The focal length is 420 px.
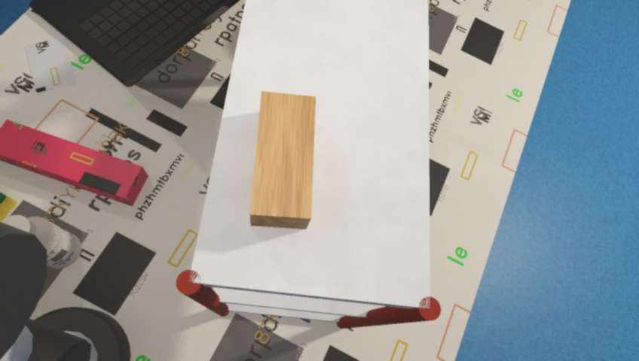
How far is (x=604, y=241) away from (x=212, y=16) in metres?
1.414

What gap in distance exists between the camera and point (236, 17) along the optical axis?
2.267 feet

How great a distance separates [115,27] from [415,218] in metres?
0.578

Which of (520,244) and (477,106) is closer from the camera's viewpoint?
(477,106)

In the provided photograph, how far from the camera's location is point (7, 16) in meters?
1.325

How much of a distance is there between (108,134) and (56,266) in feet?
0.628

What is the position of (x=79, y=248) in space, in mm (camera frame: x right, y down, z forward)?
(-303, 86, 524)

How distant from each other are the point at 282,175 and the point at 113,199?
0.390 meters

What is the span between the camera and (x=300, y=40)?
1.082ft

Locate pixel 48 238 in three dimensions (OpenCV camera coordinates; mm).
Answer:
(-294, 63, 451)

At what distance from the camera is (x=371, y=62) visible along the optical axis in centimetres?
33.2

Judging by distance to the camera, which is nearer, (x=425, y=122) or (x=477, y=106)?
(x=425, y=122)

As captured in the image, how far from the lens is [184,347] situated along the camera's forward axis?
507 millimetres

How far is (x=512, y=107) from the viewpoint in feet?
2.320

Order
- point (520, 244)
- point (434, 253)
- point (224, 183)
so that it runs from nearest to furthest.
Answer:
1. point (224, 183)
2. point (434, 253)
3. point (520, 244)

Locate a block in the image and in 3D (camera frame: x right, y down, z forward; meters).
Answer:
(283, 162), at (-0.023, -0.012, 0.261)

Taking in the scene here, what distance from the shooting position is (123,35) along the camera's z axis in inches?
24.93

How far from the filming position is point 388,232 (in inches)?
11.18

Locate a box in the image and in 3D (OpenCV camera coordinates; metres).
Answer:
(71, 163), at (-0.318, -0.022, 0.531)
